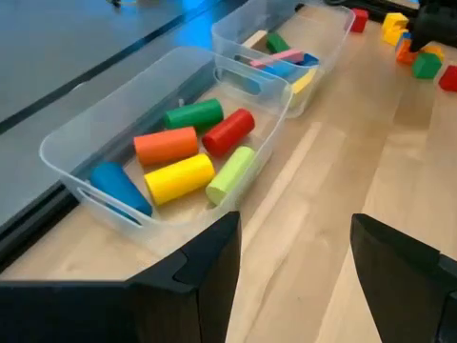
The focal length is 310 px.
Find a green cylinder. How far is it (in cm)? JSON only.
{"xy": [202, 114], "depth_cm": 34.1}
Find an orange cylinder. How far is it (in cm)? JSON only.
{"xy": [168, 146], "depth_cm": 31.1}
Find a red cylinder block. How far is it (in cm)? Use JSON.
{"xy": [227, 133], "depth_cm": 32.6}
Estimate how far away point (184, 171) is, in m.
0.289
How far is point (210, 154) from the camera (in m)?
0.334
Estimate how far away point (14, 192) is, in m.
1.251
